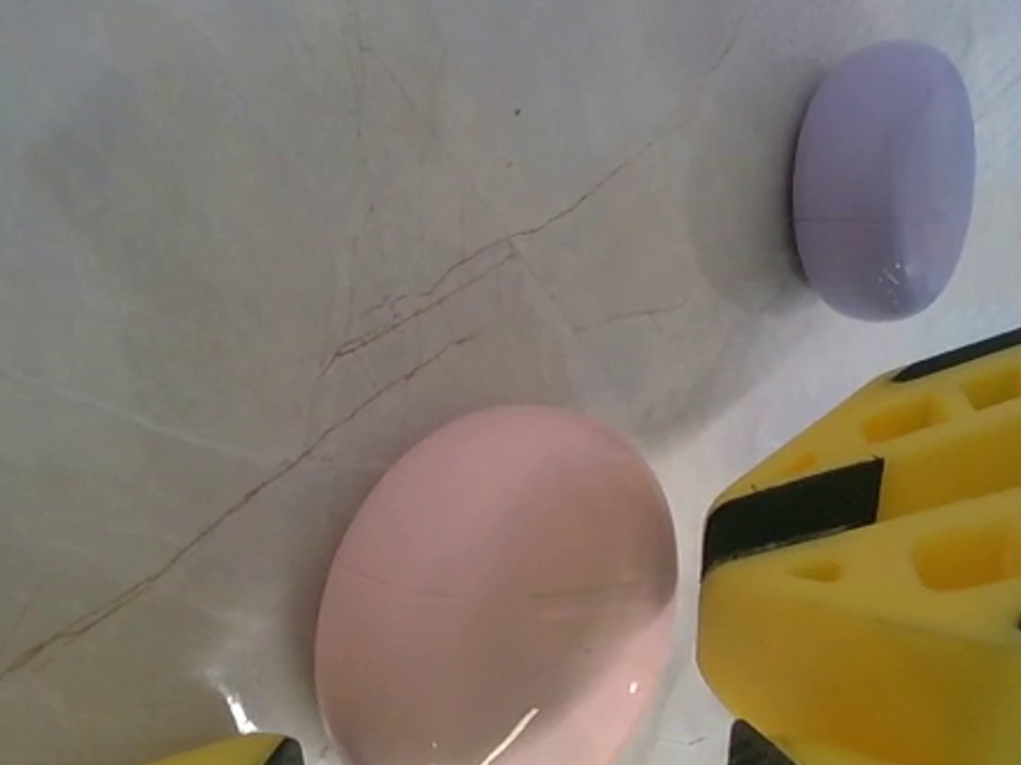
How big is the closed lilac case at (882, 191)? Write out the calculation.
Physical size ≈ 4.8 cm
Edge pixels: (882, 43), (882, 319)
Apparent size = 319 − 43 = 276 px
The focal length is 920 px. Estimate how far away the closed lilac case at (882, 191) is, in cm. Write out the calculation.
Depth = focal length × physical size ÷ apparent size = 920 × 4.8 ÷ 276 = 16.0 cm
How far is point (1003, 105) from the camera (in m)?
0.246
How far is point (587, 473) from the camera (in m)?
0.100
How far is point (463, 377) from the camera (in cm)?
11.0
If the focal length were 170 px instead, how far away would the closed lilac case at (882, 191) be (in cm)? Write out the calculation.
Depth = focal length × physical size ÷ apparent size = 170 × 4.8 ÷ 276 = 3.0 cm
